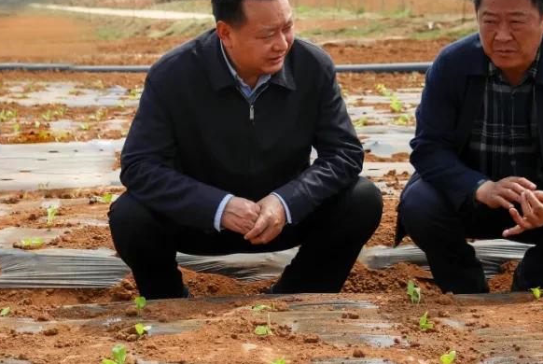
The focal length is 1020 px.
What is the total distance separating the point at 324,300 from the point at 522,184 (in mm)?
691

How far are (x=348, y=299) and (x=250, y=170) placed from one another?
21.3 inches

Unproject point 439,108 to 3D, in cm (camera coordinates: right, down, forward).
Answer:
(54, -23, 325)

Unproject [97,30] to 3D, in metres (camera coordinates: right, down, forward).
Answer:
(-4.21, -3.67, 24.54)

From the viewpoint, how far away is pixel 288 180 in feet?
10.9

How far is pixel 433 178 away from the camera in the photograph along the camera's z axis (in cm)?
323

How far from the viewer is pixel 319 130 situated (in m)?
3.30

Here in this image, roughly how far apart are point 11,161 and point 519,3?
3.38 metres

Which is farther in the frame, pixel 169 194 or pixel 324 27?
pixel 324 27

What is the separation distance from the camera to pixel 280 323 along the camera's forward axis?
278 cm

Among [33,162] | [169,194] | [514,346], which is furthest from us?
[33,162]

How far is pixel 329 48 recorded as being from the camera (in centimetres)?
1622

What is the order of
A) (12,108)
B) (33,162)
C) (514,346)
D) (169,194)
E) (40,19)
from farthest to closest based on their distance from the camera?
1. (40,19)
2. (12,108)
3. (33,162)
4. (169,194)
5. (514,346)

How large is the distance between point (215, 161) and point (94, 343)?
802 millimetres

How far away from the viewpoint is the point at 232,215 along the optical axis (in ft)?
9.92

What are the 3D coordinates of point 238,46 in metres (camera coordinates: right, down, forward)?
(-0.10, -0.41, 3.05)

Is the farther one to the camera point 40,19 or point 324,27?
point 40,19

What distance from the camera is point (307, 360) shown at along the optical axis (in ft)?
8.10

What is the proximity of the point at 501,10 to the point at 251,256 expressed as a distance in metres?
1.34

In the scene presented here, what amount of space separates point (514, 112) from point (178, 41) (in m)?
17.6

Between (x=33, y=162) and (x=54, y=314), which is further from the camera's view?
(x=33, y=162)

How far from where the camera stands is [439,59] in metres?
3.25

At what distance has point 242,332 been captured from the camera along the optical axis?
106 inches
